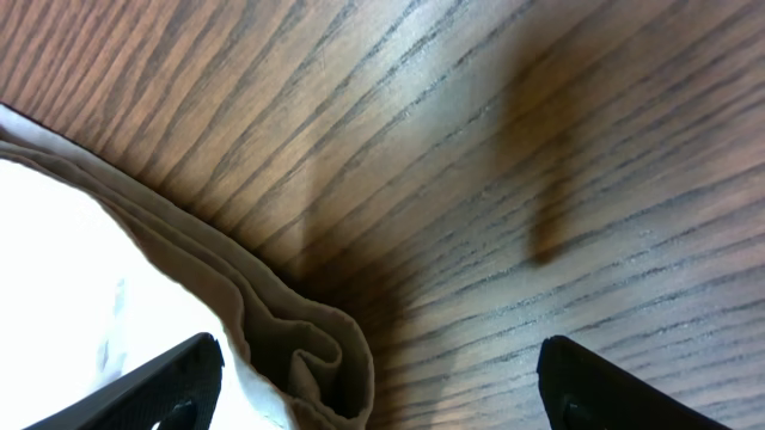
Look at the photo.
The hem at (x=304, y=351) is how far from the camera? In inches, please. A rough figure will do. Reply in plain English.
5in, roughly.
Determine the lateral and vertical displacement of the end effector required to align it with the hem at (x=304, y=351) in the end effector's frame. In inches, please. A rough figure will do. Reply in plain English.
Move the gripper 1in left and 1in down.
